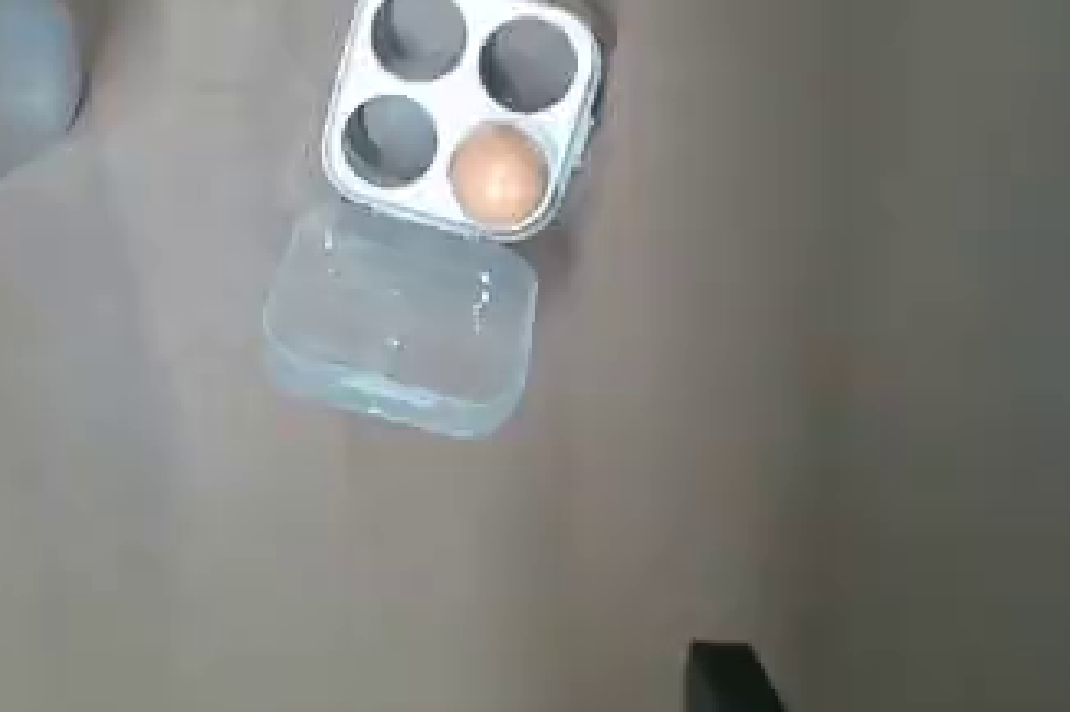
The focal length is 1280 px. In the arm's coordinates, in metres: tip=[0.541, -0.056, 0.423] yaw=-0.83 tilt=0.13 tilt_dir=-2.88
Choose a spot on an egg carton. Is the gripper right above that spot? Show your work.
Egg carton: at (451, 57)
Where the gripper would land: (437, 146)
Offset right in the picture ≈ 0.005 m
Offset up in the picture ≈ 0.036 m
Picture right, in the arm's axes = (cos(yaw), sin(yaw)) = (cos(-0.83), sin(-0.83)) = (0.675, -0.738)
Picture up, in the arm's axes = (-sin(yaw), cos(yaw)) = (0.738, 0.675)
Move = offset right * picture right + offset up * picture up = 0.005 * (0.675, -0.738) + 0.036 * (0.738, 0.675) = (0.030, 0.021) m
Target = tip + move = (0.541, -0.056) + (0.030, 0.021) = (0.571, -0.035) m
Length of the move = sqrt(0.030^2 + 0.021^2) = 0.037 m
Lined up (within 0.02 m)? 0.037 >= 0.02, so no
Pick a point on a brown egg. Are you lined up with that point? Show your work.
Brown egg: at (500, 172)
Where the gripper would land: (437, 146)
Offset right in the picture ≈ 0.026 m
Offset up in the picture ≈ -0.007 m
Picture right, in the arm's axes = (cos(yaw), sin(yaw)) = (cos(-0.83), sin(-0.83)) = (0.675, -0.738)
Picture up, in the arm's axes = (-sin(yaw), cos(yaw)) = (0.738, 0.675)
Move = offset right * picture right + offset up * picture up = 0.026 * (0.675, -0.738) + (-0.007) * (0.738, 0.675) = (0.012, -0.024) m
Target = tip + move = (0.541, -0.056) + (0.012, -0.024) = (0.553, -0.080) m
Length of the move = sqrt(0.012^2 + (-0.024)^2) = 0.027 m
Lined up (within 0.02 m)? 0.027 >= 0.02, so no
